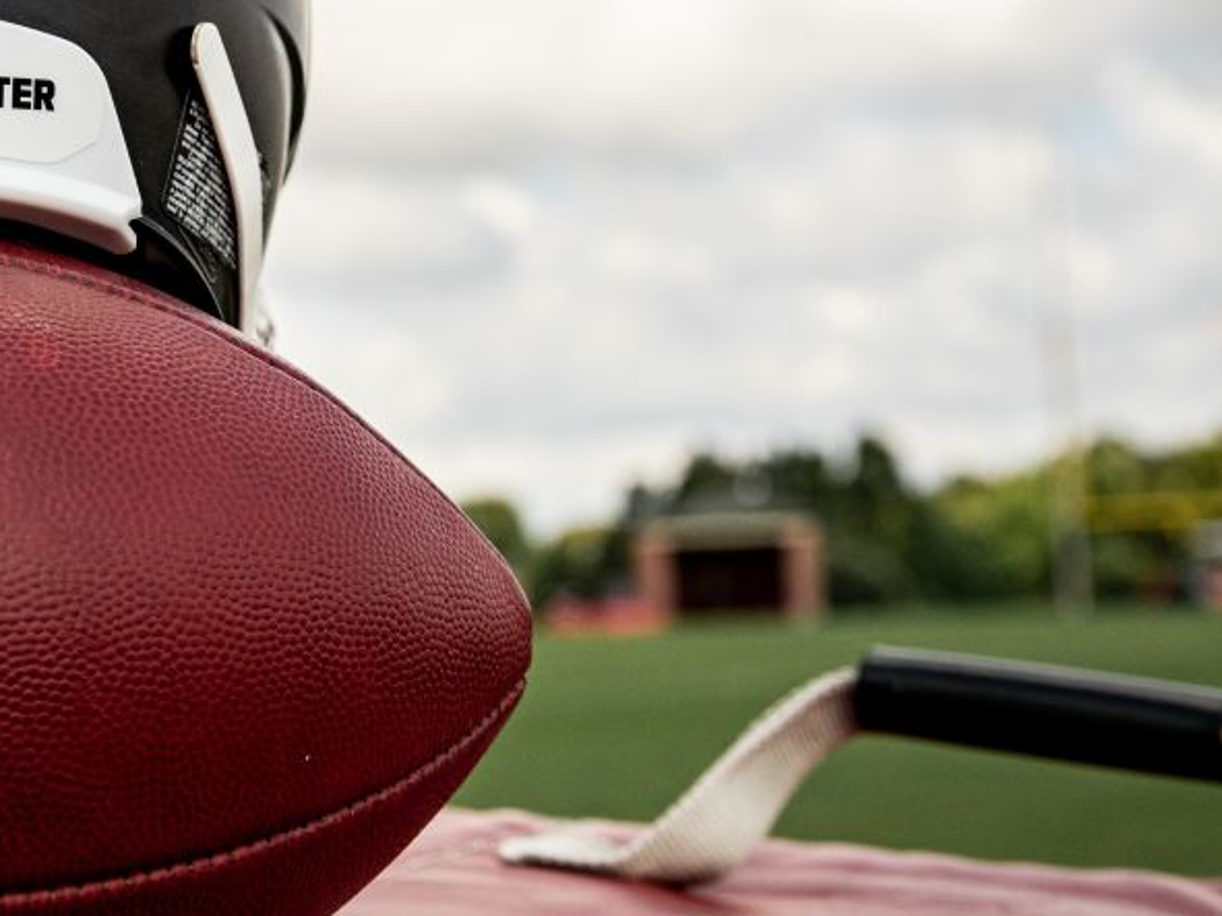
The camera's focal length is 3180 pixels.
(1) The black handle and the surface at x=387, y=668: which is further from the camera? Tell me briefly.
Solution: The black handle is further away.
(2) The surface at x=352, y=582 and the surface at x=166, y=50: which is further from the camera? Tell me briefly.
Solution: The surface at x=166, y=50 is further away.
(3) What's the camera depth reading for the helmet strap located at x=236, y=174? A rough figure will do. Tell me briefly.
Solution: 0.77 m, roughly.
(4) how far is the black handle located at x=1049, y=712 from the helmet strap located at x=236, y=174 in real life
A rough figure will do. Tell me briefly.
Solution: Somewhere around 0.27 m.
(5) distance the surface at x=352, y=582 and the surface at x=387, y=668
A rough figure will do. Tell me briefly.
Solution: Close to 0.02 m.
